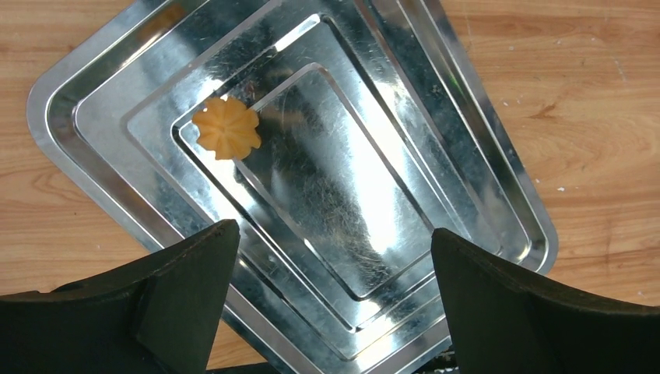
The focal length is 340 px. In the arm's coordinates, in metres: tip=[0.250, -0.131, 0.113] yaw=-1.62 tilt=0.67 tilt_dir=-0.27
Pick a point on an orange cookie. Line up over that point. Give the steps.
Orange cookie: at (227, 122)
Going straight down, the gripper lands at: (312, 184)
Offset right in the image ≈ -0.057 m
Offset up in the image ≈ 0.044 m
Image right, in the arm's axes = (cos(yaw), sin(yaw)) = (cos(-1.62), sin(-1.62)) = (-0.049, -0.999)
Image up, in the arm's axes = (-sin(yaw), cos(yaw)) = (0.999, -0.049)
Move = offset right · image right + offset up · image up = -0.057 · (-0.049, -0.999) + 0.044 · (0.999, -0.049) = (0.047, 0.055) m
New position = tip + move = (0.250, -0.131) + (0.047, 0.055) = (0.297, -0.076) m
Distance to move = √(0.047² + 0.055²) = 0.072 m
Already lined up (within 0.02 m)? 0.072 ≥ 0.02, so no
